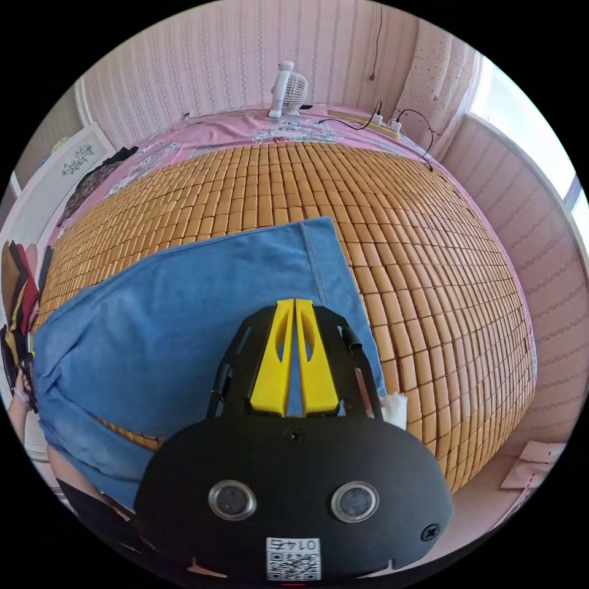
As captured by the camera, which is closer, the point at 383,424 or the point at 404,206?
the point at 383,424

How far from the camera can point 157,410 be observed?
0.131 metres

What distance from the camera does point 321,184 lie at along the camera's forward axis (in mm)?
275

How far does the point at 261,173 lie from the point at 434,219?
0.370 metres

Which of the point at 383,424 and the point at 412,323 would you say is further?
the point at 412,323

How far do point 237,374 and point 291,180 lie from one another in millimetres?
335

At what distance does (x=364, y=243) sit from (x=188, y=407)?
298 mm

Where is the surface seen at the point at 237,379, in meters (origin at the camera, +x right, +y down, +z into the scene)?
(-0.025, 0.033, 0.065)

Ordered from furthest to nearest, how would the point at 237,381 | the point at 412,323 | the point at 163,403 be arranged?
the point at 412,323 → the point at 163,403 → the point at 237,381

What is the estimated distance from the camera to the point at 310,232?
22.3 centimetres

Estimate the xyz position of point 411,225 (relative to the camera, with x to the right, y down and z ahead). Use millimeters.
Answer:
(205, -133, 249)

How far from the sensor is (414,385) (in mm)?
154

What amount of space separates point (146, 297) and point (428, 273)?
402 mm

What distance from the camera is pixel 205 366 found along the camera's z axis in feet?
0.512

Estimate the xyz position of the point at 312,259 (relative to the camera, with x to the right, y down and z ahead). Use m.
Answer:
(0.020, -0.049, 0.205)

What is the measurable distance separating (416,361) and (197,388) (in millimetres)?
244

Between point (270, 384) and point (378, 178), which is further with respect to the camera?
point (378, 178)

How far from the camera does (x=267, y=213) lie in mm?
242

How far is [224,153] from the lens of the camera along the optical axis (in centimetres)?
34.3

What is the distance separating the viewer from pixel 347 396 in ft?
0.193

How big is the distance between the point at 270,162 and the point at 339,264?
307mm

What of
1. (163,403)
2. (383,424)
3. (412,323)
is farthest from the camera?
(412,323)

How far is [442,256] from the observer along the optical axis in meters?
0.228
